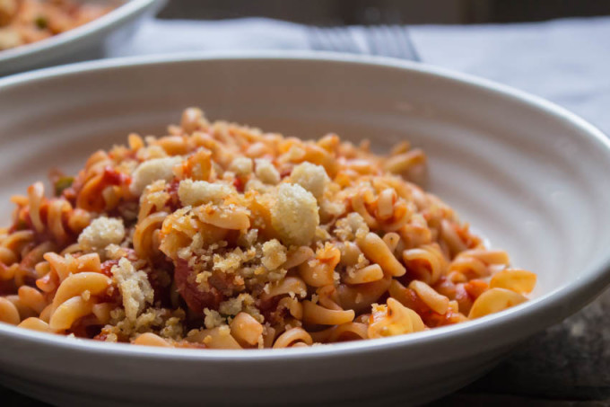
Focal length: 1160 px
[request] Width across the large breadcrumb chunk located at (133, 287), please. Use a full sentence.
[reply] A gripper closing on the large breadcrumb chunk located at (133, 287) needs an opening of about 1.0 cm.
[request] Report the longest visible dimension of the large breadcrumb chunk located at (133, 287). Use a full sentence.
[reply] In the real world, the longest dimension of the large breadcrumb chunk located at (133, 287) is about 1.8 cm.
[request] Depth reading at the large breadcrumb chunk located at (133, 287)? Use a full sentence.
[reply] Along the camera's viewing axis, the large breadcrumb chunk located at (133, 287) is 36.5 cm out.
